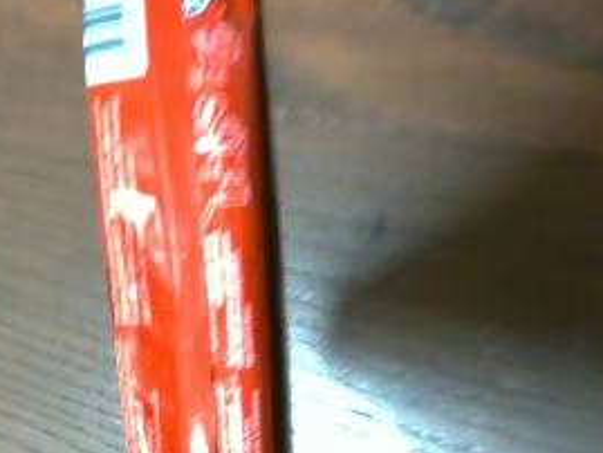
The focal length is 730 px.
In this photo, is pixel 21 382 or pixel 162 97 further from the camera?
pixel 21 382

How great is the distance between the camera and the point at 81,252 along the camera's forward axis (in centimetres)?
13.9

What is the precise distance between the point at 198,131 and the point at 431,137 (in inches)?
1.42

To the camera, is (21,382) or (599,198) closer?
(599,198)

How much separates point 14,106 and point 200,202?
5.0 centimetres

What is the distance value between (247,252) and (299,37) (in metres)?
0.04

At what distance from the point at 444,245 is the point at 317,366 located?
1.16 inches

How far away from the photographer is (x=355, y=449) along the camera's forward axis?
12.7 centimetres

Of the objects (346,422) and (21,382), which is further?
(21,382)

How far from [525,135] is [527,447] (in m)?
0.05

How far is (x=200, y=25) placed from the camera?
0.388ft

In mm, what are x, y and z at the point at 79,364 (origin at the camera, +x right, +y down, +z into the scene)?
(-45, 28, 142)

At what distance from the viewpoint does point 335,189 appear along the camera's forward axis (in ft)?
0.41

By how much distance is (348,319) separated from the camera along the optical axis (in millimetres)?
125

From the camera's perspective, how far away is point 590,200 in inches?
4.48

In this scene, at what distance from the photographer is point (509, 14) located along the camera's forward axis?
114 mm

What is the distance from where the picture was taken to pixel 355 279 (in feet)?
0.41

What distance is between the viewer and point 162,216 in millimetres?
121

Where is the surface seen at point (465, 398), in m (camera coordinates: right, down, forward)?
(0.025, 0.027, 0.121)

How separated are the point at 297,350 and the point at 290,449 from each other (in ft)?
0.06

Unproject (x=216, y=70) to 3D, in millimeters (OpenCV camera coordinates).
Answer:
(-14, -25, 119)
